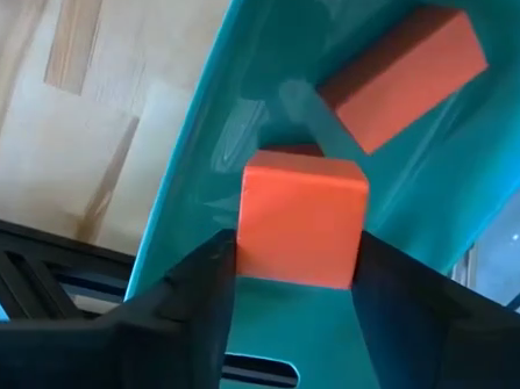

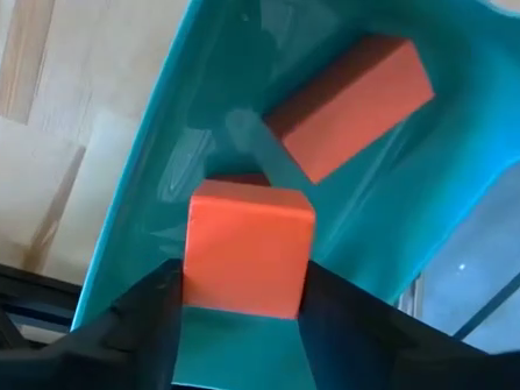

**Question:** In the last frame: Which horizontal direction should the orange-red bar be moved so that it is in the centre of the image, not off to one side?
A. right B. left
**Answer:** B.

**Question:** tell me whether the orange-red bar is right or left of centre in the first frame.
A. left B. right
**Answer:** B.

